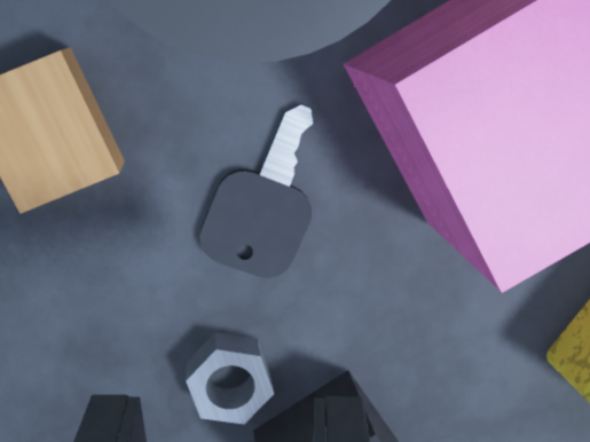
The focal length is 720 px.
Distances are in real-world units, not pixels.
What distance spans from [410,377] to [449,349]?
0.013 metres

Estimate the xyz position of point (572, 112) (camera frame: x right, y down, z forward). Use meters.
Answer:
(0.050, -0.020, 0.130)

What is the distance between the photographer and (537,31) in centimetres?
12.5

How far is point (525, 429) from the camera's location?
0.205 metres

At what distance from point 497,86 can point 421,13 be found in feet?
0.156

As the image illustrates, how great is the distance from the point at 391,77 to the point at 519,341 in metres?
0.099

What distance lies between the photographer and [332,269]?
18.3cm

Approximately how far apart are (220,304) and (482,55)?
0.091 meters

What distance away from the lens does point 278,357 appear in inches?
7.40

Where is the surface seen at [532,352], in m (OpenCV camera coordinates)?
(0.065, 0.036, 0.198)

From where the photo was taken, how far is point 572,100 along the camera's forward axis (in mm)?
130

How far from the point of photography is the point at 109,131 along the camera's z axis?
0.539 feet

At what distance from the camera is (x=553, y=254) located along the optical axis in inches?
5.43

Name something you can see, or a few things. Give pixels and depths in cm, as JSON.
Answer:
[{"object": "cube", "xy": [524, 109], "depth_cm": 12.9}, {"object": "nut", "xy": [235, 397], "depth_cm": 18.4}, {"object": "key", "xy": [261, 207], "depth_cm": 17.2}]

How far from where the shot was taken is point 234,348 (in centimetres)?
17.6
